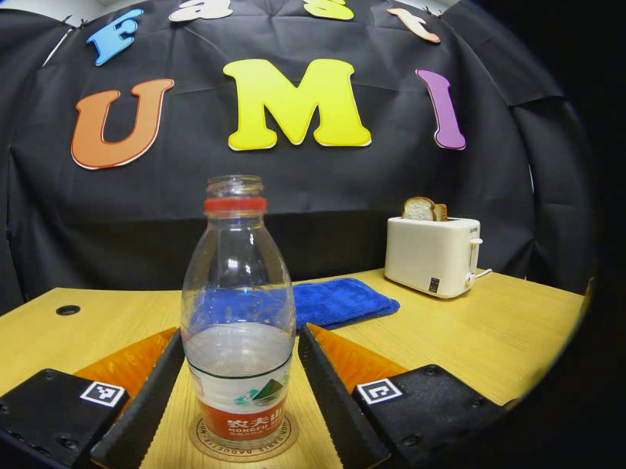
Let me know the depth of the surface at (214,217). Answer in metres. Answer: It's 0.10 m away.
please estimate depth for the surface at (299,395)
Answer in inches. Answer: It's roughly 8 in from the lens.
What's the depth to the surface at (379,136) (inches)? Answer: The surface at (379,136) sits about 22 in away.
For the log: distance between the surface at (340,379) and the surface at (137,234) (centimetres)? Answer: roughly 51 cm
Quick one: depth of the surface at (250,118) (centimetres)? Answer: Looks like 47 cm.
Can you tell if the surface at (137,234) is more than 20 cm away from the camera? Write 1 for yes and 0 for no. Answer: 1
